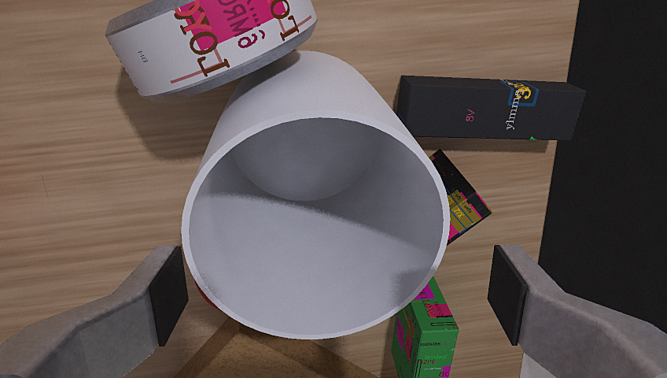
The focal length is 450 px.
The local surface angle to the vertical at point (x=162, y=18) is 78 degrees.
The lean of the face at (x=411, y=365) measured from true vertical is 1 degree.
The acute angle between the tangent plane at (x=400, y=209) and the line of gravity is 0 degrees.
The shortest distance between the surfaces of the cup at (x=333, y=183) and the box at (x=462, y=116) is 0.7 centimetres.
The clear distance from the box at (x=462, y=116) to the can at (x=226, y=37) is 6.3 centimetres.
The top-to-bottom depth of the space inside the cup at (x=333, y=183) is 11.2 centimetres.
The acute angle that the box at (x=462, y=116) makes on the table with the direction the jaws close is 4 degrees.
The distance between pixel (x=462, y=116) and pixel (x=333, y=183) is 8.5 centimetres.
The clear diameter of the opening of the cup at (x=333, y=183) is 9.2 centimetres.
